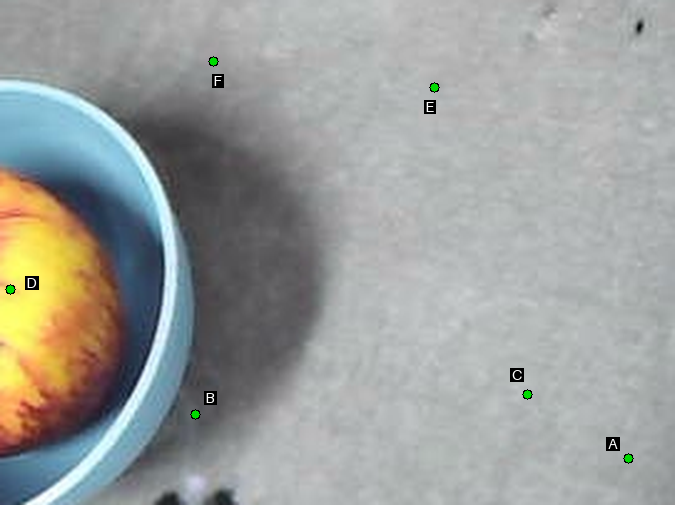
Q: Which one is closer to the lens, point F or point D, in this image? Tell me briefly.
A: Pretty sure it's point D.
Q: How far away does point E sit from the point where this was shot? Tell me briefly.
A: The depth is 0.324 meters.
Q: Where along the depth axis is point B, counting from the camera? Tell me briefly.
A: Close to 0.308 meters.
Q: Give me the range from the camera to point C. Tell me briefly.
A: 0.289 meters.
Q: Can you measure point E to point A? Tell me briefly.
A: Roughly 0.114 meters in a straight line.
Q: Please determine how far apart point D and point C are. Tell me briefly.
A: About 0.131 meters.
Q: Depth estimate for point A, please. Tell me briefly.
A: About 0.279 meters.
